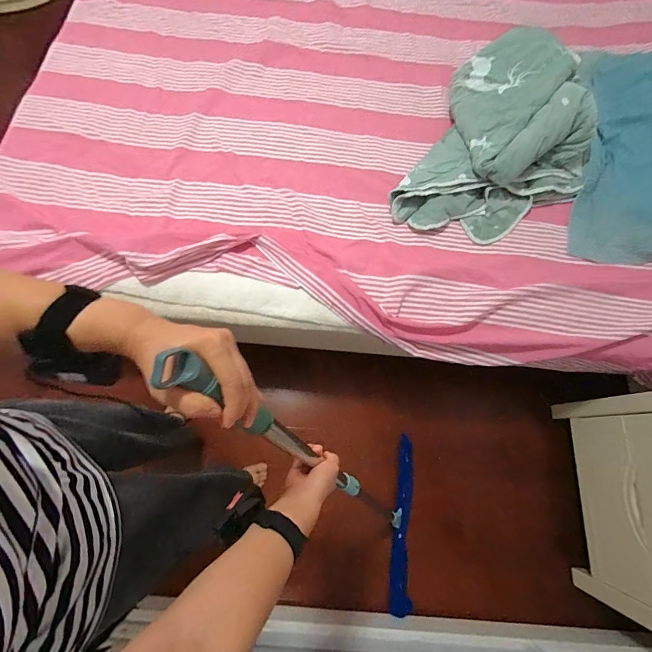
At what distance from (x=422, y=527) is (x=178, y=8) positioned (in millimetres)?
1996

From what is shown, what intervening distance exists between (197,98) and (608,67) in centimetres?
120.2

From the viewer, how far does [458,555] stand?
119.6 cm

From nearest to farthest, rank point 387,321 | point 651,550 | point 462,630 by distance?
point 387,321 → point 651,550 → point 462,630

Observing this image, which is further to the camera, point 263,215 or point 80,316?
point 263,215

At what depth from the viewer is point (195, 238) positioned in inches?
33.98

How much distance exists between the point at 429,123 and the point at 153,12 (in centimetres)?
98.6

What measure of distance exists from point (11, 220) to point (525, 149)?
124.9 cm

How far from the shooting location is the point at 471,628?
108.3 centimetres

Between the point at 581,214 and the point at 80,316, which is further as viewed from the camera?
the point at 581,214

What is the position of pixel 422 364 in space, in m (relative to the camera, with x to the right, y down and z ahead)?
(0.401, 0.158, 1.427)

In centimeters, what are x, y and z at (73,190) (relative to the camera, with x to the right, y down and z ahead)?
(-66.6, -35.7, 91.1)

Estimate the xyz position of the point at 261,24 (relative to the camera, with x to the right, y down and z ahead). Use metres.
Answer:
(-0.208, -0.970, 1.110)

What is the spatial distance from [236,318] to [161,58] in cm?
89.7

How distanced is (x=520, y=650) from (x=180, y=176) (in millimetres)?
1677

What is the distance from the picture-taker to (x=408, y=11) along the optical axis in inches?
45.81

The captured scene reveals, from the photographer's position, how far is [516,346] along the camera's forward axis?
0.852 metres

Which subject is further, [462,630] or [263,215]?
[462,630]

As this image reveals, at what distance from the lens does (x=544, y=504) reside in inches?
47.78

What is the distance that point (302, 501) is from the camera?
0.453m

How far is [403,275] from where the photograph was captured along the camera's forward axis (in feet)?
2.789

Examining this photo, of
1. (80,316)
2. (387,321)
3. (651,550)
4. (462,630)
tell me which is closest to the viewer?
(80,316)

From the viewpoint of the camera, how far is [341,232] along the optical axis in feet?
2.932
